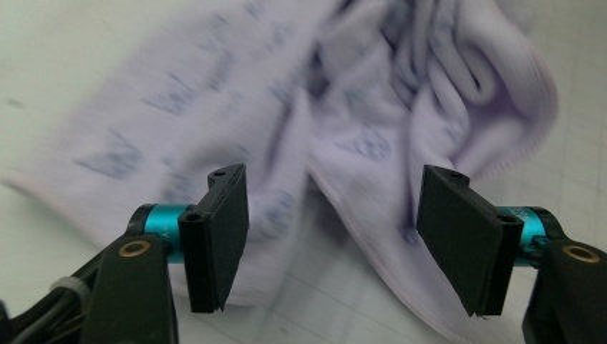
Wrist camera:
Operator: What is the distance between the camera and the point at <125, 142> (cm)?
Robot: 19.5 cm.
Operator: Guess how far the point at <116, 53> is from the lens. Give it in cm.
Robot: 22.6 cm.
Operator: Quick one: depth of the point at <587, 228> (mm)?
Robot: 195 mm.
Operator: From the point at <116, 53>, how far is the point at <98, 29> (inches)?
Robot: 1.2 in.
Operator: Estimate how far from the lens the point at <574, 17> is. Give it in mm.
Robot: 289 mm.
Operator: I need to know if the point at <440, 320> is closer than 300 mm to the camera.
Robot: Yes.
